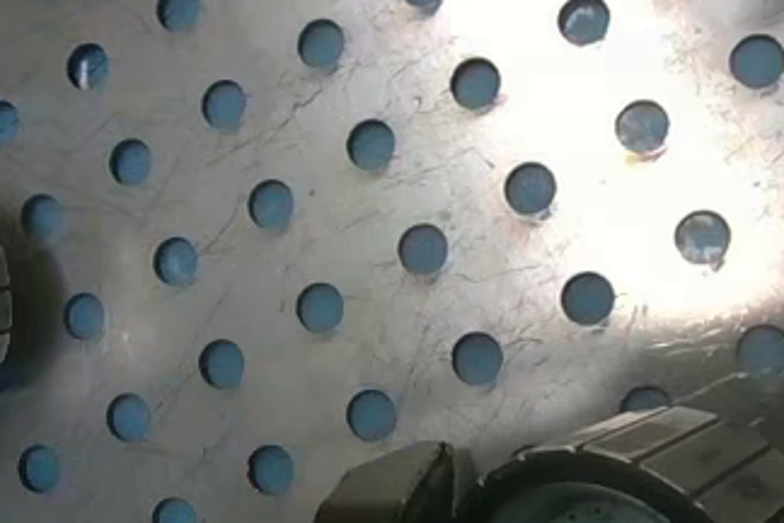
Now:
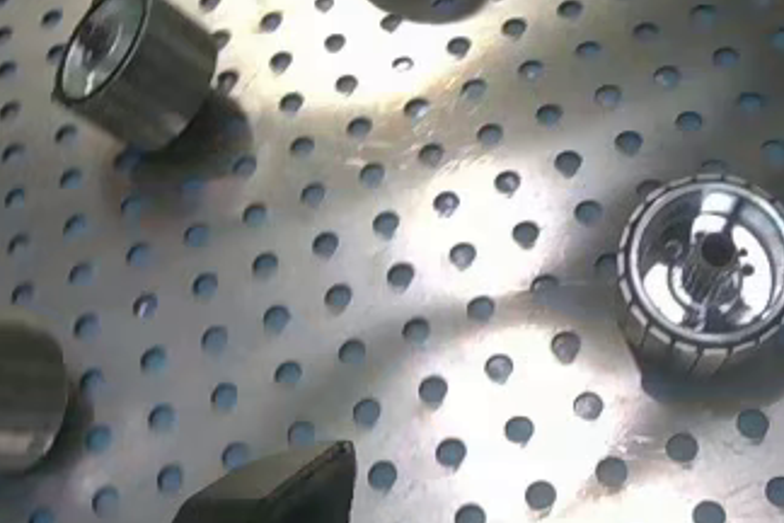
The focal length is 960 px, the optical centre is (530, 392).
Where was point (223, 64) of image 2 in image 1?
out of view
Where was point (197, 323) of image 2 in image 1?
[185, 80]
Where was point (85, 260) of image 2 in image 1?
out of view
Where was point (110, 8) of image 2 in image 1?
out of view
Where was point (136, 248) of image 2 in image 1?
out of view
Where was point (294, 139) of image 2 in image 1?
out of view
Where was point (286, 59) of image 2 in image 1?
out of view
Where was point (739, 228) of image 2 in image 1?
out of view
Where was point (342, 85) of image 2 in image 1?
out of view
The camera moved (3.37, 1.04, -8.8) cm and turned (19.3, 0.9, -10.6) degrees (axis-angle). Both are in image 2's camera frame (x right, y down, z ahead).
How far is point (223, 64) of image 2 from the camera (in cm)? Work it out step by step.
Same point in image 1: out of view, so can't triangulate
Depth by eye ≈ 24.8 cm
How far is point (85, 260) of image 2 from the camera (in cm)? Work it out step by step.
Same point in image 1: out of view, so can't triangulate
Depth by eye ≈ 23.0 cm
